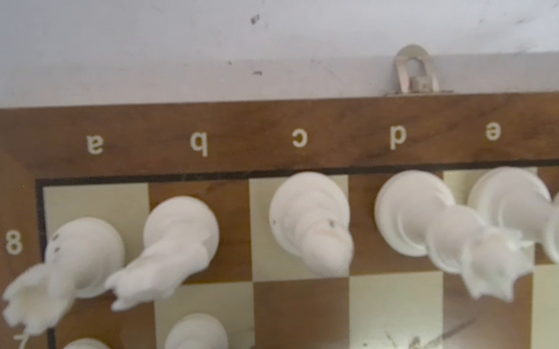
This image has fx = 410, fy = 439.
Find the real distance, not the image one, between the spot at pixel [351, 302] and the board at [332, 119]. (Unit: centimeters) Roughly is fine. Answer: Around 5 centimeters.
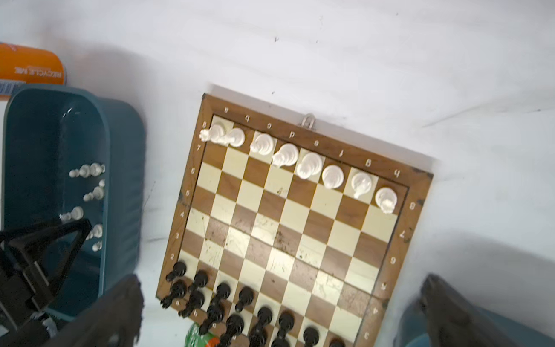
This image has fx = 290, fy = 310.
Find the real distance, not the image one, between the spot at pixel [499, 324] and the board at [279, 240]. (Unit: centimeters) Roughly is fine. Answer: Around 19 centimeters.
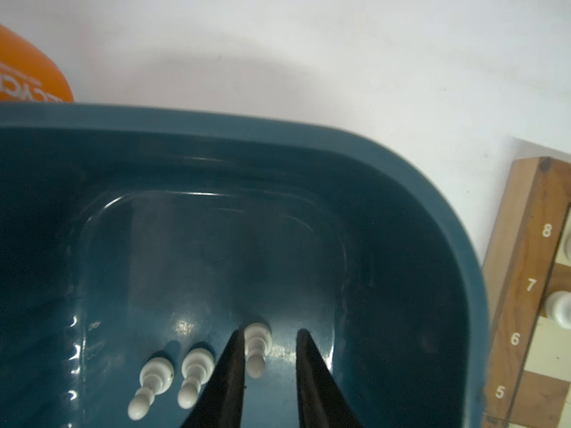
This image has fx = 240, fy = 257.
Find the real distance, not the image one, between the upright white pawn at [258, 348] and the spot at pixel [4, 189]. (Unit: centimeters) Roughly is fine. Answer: Around 11 centimeters.
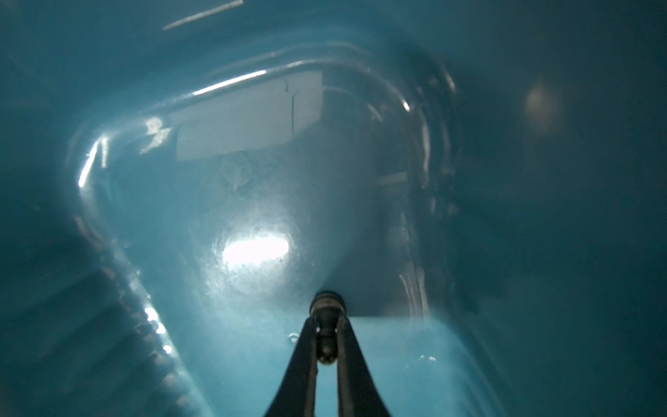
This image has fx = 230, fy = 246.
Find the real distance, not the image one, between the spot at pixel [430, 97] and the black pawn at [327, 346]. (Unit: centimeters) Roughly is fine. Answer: Around 9 centimeters.
